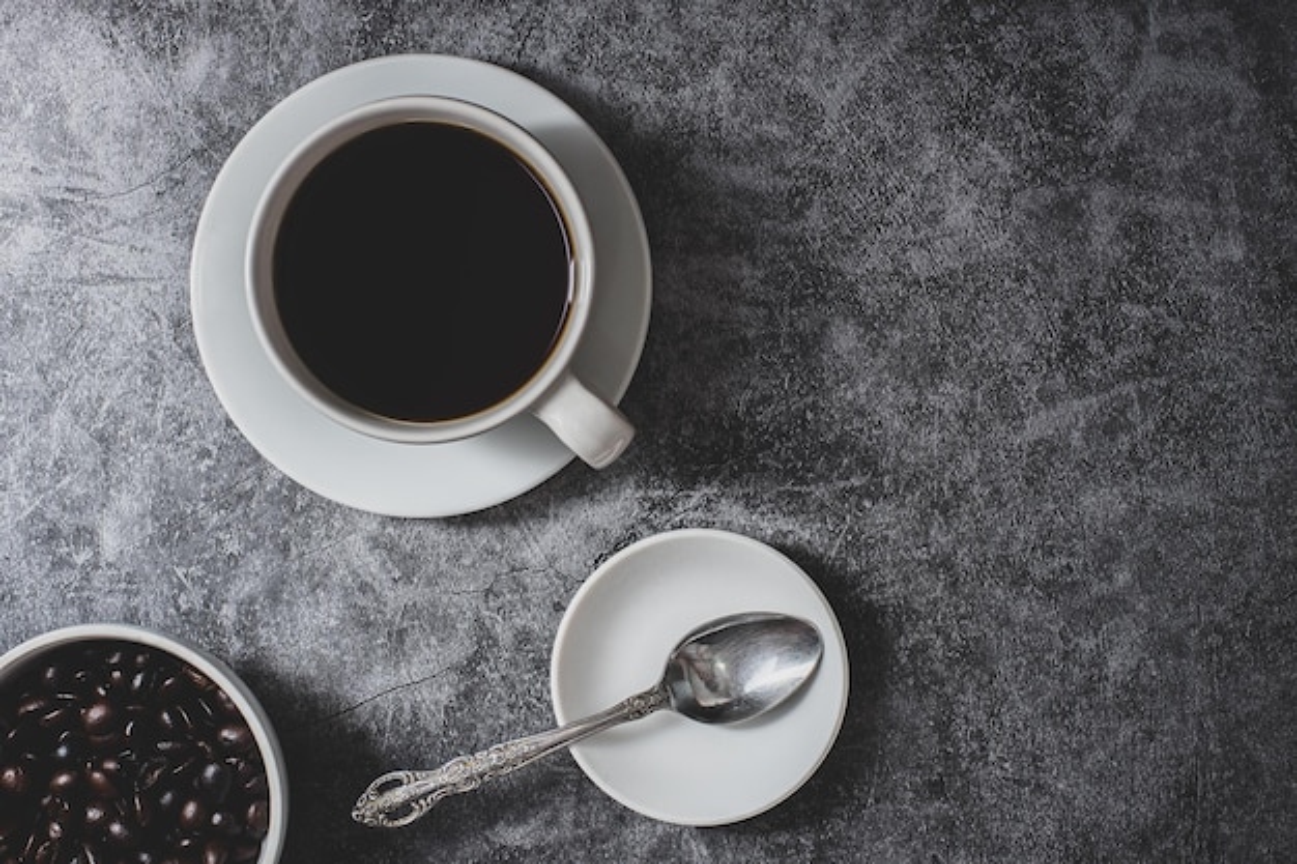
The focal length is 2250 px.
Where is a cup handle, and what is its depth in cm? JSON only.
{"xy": [585, 421], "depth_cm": 65.6}
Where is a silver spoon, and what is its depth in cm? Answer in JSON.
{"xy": [688, 686], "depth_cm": 74.1}
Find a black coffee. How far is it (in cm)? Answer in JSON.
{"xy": [421, 272], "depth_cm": 68.7}
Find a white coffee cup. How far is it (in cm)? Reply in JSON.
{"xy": [550, 373], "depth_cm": 66.1}
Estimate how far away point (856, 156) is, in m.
0.761
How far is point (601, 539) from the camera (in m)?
0.758
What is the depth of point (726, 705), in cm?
74.2
